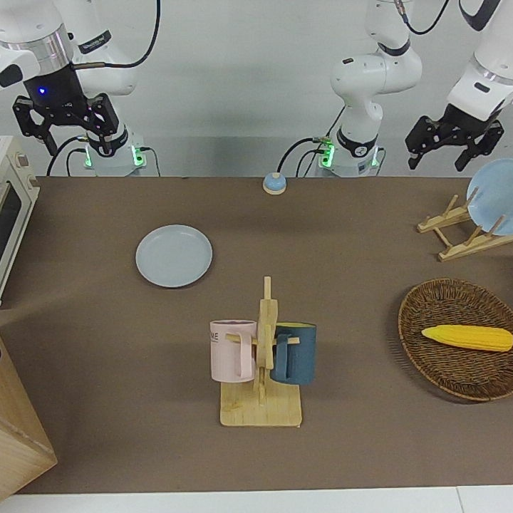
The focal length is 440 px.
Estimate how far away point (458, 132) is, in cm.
72.5
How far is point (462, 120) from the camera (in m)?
0.683
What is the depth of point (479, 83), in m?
0.616
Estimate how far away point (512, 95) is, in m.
0.622
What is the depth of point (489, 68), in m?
0.609
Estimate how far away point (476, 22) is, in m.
0.614
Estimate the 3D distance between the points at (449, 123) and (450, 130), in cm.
1.5
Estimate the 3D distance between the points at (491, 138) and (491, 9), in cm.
21.8
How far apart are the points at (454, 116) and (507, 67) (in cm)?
10.6
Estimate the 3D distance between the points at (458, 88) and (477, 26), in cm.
9.2
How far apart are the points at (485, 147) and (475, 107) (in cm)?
18.1
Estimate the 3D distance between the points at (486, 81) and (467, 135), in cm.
12.2
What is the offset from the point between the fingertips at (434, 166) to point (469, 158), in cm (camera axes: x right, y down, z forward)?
5.0, -0.8, -2.9
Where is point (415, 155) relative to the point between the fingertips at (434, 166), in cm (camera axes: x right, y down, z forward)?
-5.0, -1.1, -3.8
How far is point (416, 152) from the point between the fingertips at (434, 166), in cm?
7.1
